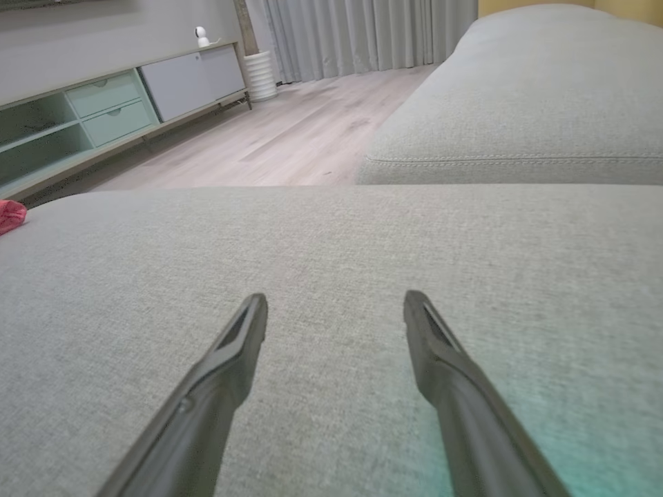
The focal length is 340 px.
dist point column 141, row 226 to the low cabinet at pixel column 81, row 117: 197.7 cm.
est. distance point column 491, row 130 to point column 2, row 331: 46.6 cm.
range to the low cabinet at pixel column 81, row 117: 176.4 cm.
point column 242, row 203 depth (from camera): 28.4 cm.
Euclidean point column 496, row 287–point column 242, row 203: 21.0 cm.
